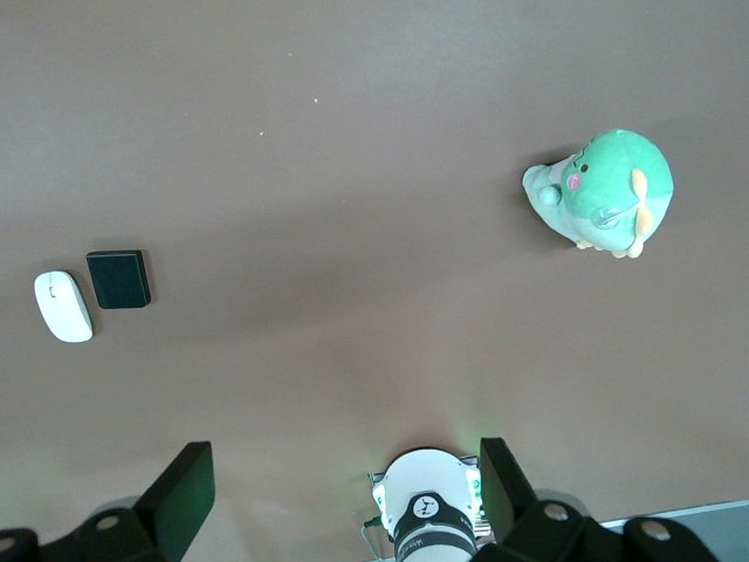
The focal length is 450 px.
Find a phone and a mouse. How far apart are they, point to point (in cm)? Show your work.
Phone: at (119, 279), depth ~ 64.3 cm
Mouse: at (61, 306), depth ~ 65.4 cm
Offset in the image plane ~ 10.1 cm
Depth offset = 65.4 - 64.3 = 1.1 cm
Straight-line distance = sqrt(offset in the image plane**2 + depth offset**2) = sqrt(10.1**2 + 1.1**2) = 10.2 cm
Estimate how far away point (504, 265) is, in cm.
65.0
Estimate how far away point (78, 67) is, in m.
0.56
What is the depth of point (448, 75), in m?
0.57
